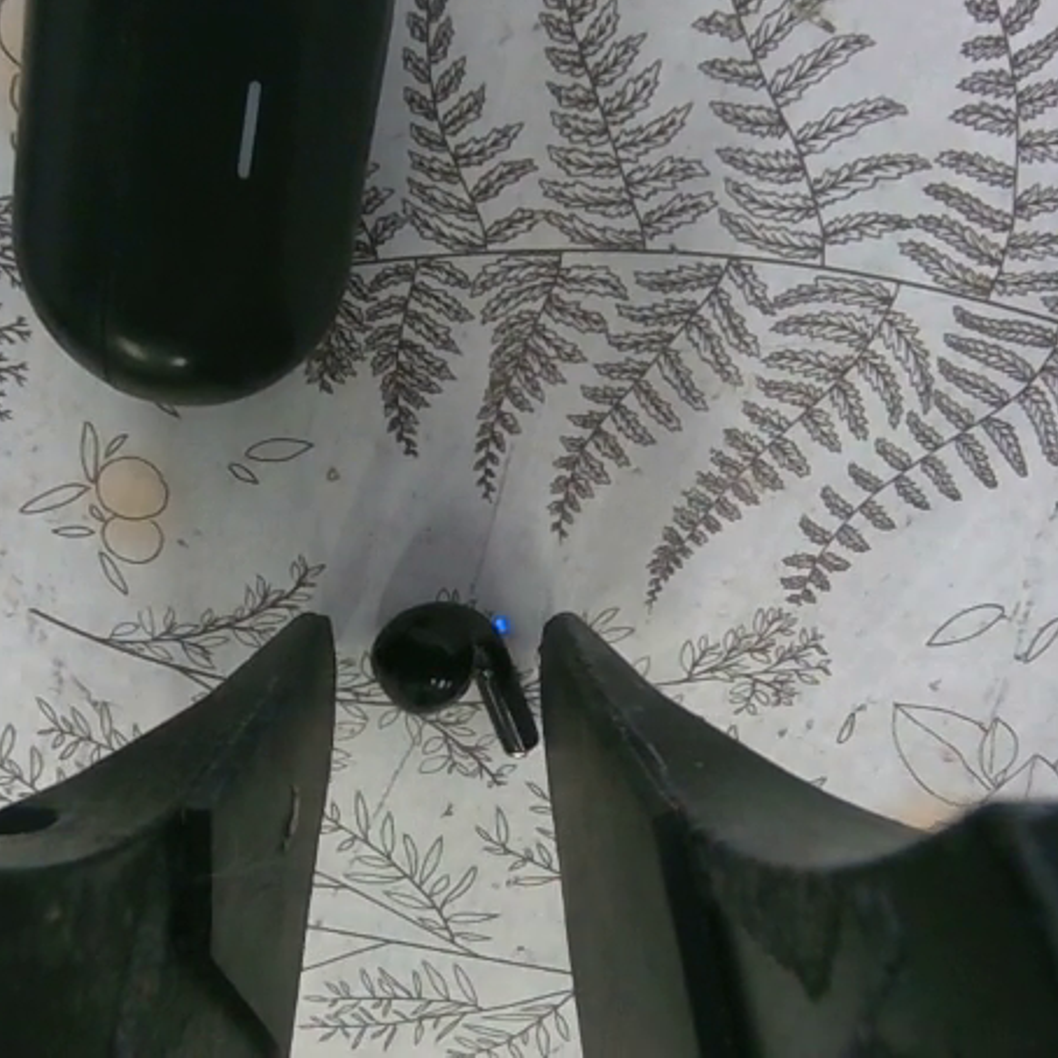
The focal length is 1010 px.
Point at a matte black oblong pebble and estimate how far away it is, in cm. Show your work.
Pixel: (208, 43)
Opposite edges: (18, 153), (362, 178)
Span in pixels = √((362 - 18)² + (178 - 153)²) = 345 px
Physical span ≈ 3.8 cm
Depth = focal length · physical span / span in pixels = 1010 · 3.8 / 345 = 11.1 cm
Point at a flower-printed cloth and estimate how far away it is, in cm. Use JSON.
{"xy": [865, 360], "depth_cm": 14.2}
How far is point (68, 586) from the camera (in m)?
0.149
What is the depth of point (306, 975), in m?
0.175
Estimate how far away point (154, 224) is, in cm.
11.1
